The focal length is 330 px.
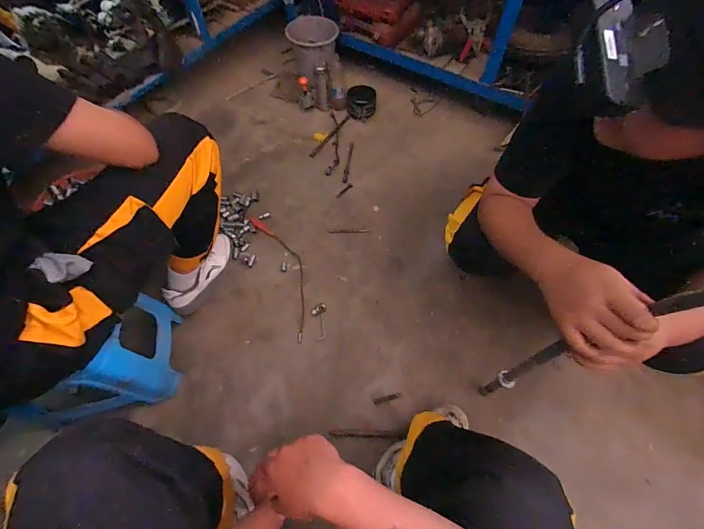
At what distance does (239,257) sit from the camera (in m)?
1.118

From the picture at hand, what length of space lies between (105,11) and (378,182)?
4.783ft

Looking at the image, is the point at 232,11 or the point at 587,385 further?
the point at 232,11

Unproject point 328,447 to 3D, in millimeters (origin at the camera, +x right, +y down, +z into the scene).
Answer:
(-29, 228, 408)

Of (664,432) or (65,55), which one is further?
(65,55)

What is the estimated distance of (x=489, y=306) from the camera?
95.0 cm

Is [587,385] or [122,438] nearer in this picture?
[122,438]

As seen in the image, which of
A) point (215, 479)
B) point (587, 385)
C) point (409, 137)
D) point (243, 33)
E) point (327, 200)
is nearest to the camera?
point (215, 479)

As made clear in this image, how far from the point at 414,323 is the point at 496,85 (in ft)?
3.321

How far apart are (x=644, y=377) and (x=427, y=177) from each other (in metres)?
0.899

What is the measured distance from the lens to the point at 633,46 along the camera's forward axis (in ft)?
0.932

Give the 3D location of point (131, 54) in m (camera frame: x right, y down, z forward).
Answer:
(-0.946, -0.900, 1.401)

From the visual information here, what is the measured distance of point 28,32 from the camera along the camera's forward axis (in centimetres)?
133.4

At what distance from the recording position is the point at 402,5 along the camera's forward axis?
1.317m

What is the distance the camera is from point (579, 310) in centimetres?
39.5

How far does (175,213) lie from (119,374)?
40.5 centimetres

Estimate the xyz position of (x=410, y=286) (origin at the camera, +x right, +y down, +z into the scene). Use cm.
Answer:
(19.5, 7.5, 108.9)

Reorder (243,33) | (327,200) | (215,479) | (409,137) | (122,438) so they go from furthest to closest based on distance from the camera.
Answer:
(243,33)
(409,137)
(327,200)
(215,479)
(122,438)

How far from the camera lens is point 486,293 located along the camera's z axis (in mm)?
965

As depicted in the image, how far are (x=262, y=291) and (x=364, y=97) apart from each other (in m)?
0.972

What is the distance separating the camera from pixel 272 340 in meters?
0.996

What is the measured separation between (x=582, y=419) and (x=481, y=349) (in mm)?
304

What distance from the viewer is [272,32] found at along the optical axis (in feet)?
5.513
